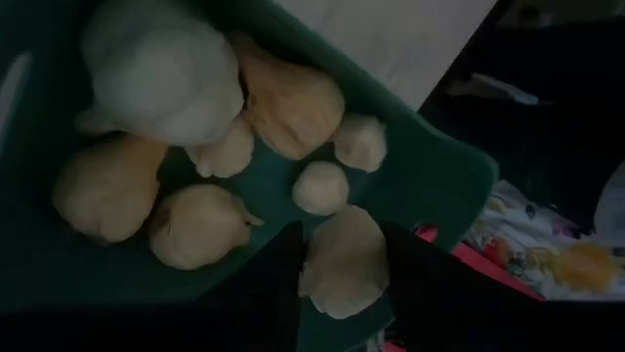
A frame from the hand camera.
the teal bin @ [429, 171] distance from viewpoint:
7 inches
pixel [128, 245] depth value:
6 inches
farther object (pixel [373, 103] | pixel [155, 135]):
Pixel [373, 103]
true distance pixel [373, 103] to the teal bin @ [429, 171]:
2 inches
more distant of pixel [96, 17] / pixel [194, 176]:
Pixel [194, 176]
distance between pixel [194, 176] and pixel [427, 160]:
5 inches
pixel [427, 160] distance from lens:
7 inches
